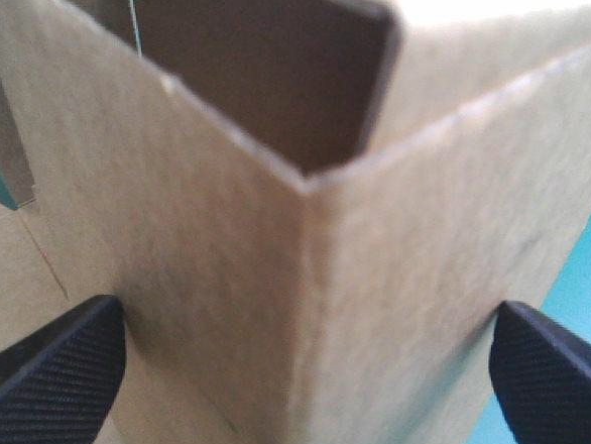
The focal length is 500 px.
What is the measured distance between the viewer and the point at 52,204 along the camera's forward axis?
129 millimetres

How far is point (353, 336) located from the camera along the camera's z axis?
7.4cm

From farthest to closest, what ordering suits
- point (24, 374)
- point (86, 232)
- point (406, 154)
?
point (86, 232), point (24, 374), point (406, 154)

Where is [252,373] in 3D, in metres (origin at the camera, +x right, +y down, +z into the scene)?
(-0.007, 0.025, 0.082)

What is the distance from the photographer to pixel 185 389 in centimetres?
11.2

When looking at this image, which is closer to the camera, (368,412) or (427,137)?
(427,137)

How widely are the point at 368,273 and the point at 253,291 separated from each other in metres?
0.016

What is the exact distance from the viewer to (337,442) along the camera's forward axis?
0.093 m

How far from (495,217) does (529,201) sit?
1.3cm

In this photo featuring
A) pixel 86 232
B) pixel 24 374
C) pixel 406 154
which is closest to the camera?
pixel 406 154

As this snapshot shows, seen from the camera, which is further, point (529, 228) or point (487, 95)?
point (529, 228)

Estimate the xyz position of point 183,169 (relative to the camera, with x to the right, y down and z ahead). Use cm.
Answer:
(-1.6, -0.8, 7.2)

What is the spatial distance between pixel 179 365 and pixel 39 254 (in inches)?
8.71

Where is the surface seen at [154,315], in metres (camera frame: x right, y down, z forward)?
(-0.029, 0.020, 0.106)

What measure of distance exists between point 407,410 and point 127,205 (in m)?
0.075

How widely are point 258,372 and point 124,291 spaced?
0.048 metres

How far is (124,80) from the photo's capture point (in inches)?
2.90

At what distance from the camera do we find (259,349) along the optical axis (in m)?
0.077

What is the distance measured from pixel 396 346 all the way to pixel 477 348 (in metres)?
0.049

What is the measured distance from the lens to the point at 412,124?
2.45 inches

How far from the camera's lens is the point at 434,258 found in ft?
0.261

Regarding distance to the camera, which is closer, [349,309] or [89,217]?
[349,309]

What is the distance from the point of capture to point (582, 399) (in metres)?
0.088
